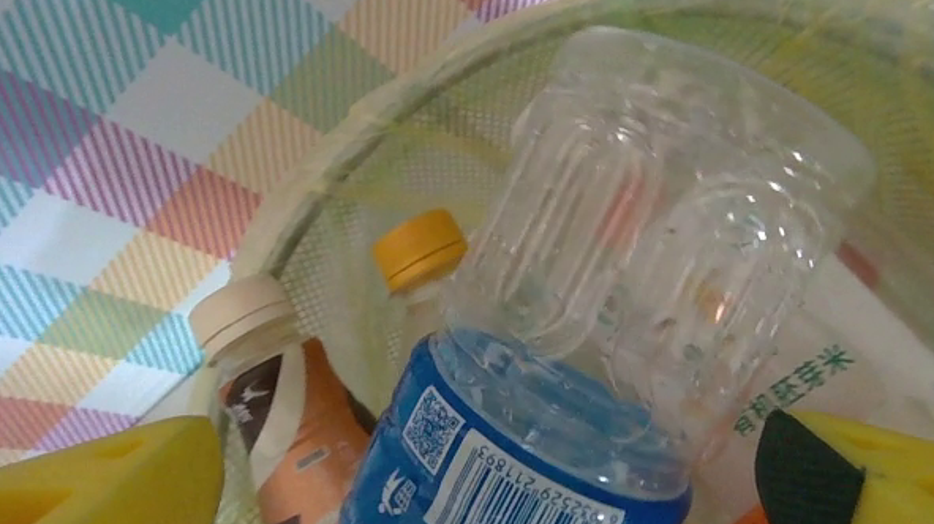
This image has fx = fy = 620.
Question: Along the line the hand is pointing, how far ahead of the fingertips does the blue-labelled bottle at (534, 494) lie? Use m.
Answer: Approximately 0.012 m.

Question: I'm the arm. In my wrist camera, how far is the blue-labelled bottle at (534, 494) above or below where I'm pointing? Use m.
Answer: Down 0.025 m.

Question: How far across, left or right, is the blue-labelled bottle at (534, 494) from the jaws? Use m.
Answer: Right 0.009 m.

